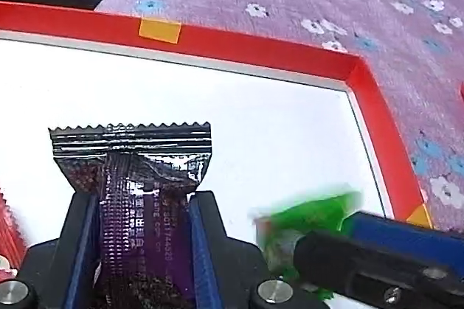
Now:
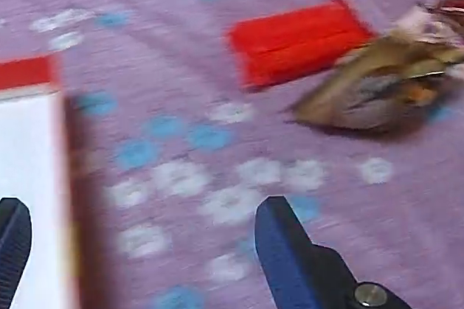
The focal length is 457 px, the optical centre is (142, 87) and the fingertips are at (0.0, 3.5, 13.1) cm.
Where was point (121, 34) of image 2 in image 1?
[378, 58]
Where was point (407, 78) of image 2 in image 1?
out of view
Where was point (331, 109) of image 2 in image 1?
out of view
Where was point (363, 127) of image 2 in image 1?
out of view
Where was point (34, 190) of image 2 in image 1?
[347, 173]
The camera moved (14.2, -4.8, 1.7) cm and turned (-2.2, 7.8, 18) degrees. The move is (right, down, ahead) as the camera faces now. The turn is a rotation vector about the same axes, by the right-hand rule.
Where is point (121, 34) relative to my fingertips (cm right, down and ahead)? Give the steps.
Match in image 1: (378, 58)
Lens distortion: too large to triangulate
Depth ~ 33.4 cm
Right of the camera = (x - centre x) * depth / focal length = (121 - 142) * 33.4 / 457 = -1.5 cm
Down from the camera = (y - centre y) * depth / focal length = (34 - 87) * 33.4 / 457 = -3.9 cm
Offset = (right, down, depth) - fingertips = (-1.5, -3.9, 33.4) - (0.0, 3.5, 13.1) = (-1.5, -7.4, 20.3) cm
Between the fingers? no
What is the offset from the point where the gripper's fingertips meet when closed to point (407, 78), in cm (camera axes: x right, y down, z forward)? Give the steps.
Match in image 1: out of view, so can't triangulate
Depth ~ 21.5 cm
Right of the camera ~ 14.3 cm
Down from the camera ~ -0.5 cm
Offset = (right, down, depth) - fingertips = (14.3, -0.5, 21.5) - (0.0, 3.5, 13.1) = (14.3, -4.0, 8.4) cm
Between the fingers? no
